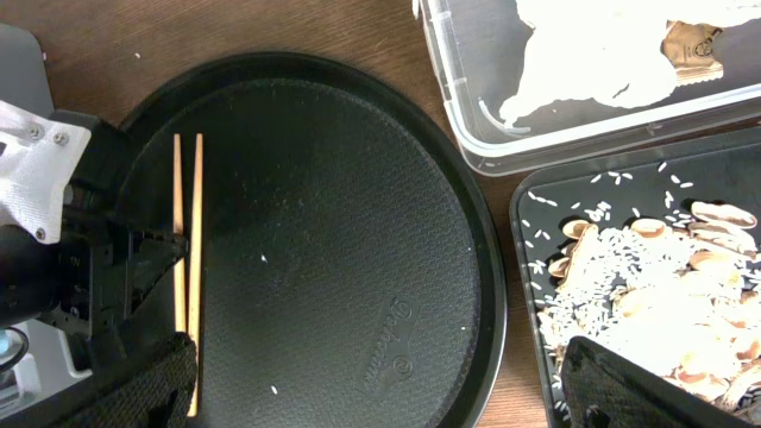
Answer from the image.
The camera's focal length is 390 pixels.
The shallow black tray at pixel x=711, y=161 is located 10.1 inches from the end effector's fingertips.
